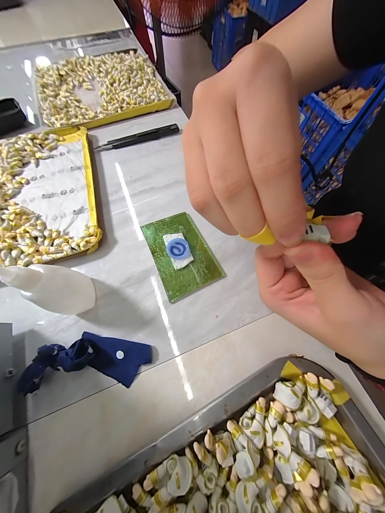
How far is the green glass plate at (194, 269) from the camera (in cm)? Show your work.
Edges: (161, 219), (197, 291)
True size parallel to the image plane ≈ 10.0 cm
Size in pixels = sqrt((197 - 161)^2 + (291 - 219)^2) = 80 px
Focal length ≈ 170 px
Depth = focal length * true size / size in pixels = 170 * 10.0 / 80 = 21.2 cm
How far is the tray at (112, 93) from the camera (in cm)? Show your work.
Edges: (38, 108), (158, 76)
True size parallel to the image plane ≈ 24.7 cm
Size in pixels = sqrt((158 - 38)^2 + (108 - 76)^2) = 124 px
Depth = focal length * true size / size in pixels = 170 * 24.7 / 124 = 33.9 cm
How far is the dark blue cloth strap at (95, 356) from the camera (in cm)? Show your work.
Edges: (23, 370), (152, 361)
True size parallel to the image plane ≈ 12.0 cm
Size in pixels = sqrt((152 - 23)^2 + (370 - 361)^2) = 129 px
Depth = focal length * true size / size in pixels = 170 * 12.0 / 129 = 15.8 cm
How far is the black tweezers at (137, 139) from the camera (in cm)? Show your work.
Edges: (93, 150), (179, 127)
True size parallel to the image plane ≈ 15.0 cm
Size in pixels = sqrt((179 - 93)^2 + (150 - 127)^2) = 89 px
Depth = focal length * true size / size in pixels = 170 * 15.0 / 89 = 28.7 cm
